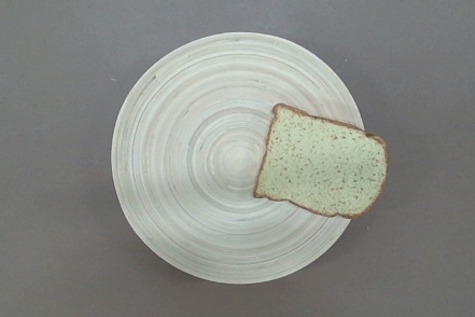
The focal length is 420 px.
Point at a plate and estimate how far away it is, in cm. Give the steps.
Location: (193, 122)
Edge pixels: (216, 280), (251, 33)
Span in the image = sqrt((251 - 216)^2 + (280 - 33)^2) = 249 px
True span ≈ 30.2 cm
Distance = focal length * true span / span in the image = 420 * 30.2 / 249 = 50.9 cm
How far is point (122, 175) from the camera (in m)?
0.500
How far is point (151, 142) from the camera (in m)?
0.500
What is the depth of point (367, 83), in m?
0.506
